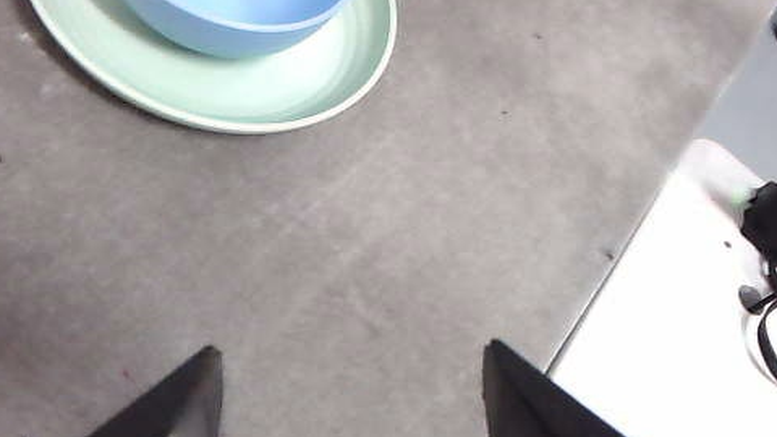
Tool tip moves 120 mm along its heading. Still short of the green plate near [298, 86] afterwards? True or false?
True.

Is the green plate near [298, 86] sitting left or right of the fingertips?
Left.

